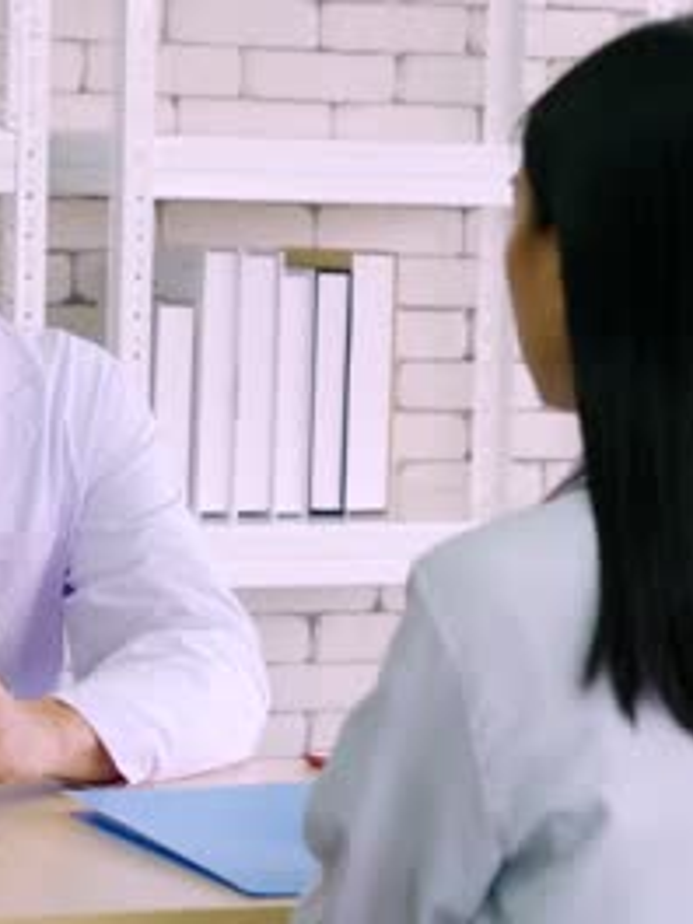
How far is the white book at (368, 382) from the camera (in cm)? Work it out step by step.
Opposite edges: (374, 253), (366, 512)
Physical size: about 32.1 cm
Size in the image = sqrt((374 - 366)^2 + (512 - 253)^2) = 259 px
Focal length: about 2550 px
Distance = focal length * physical size / size in the image = 2550 * 32.1 / 259 = 316.0 cm
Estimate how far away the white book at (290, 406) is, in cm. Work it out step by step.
Opposite edges: (296, 270), (289, 515)
Physical size: about 30.4 cm
Size in the image = sqrt((296 - 289)^2 + (515 - 270)^2) = 245 px
Distance = focal length * physical size / size in the image = 2550 * 30.4 / 245 = 316.4 cm
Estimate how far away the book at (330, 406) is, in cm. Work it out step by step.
Opposite edges: (332, 272), (326, 512)
Physical size: about 29.7 cm
Size in the image = sqrt((332 - 326)^2 + (512 - 272)^2) = 240 px
Distance = focal length * physical size / size in the image = 2550 * 29.7 / 240 = 315.6 cm
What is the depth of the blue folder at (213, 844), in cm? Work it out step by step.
Opposite edges: (75, 798), (310, 789)
Physical size: about 16.6 cm
Size in the image = sqrt((310 - 75)^2 + (798 - 789)^2) = 235 px
Distance = focal length * physical size / size in the image = 2550 * 16.6 / 235 = 180.1 cm
